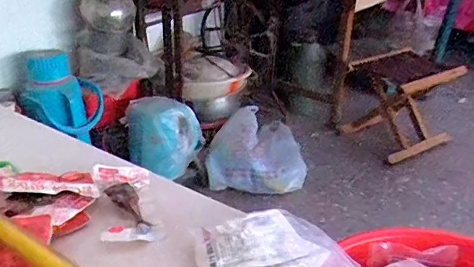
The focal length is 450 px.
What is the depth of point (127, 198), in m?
0.61
